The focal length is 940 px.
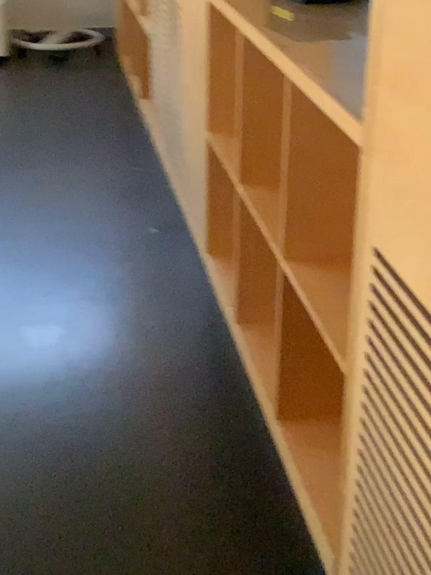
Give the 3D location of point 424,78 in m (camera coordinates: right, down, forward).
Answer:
(0.32, -0.32, 1.41)

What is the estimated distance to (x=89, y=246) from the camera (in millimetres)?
3735

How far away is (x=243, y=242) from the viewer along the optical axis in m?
3.06

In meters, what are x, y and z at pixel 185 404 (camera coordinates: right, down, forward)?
(-0.08, 0.34, 2.78)

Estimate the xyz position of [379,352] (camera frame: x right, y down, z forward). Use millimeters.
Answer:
(307, 119, 1760)

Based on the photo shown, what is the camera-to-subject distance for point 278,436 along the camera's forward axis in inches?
101

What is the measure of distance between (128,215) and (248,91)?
1.28 m

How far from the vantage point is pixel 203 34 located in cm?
347

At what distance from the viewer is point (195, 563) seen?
7.28ft

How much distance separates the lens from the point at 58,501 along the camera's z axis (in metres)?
2.41

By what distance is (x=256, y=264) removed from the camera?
291cm

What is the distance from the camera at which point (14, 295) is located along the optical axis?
3366mm

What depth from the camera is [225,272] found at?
341 cm
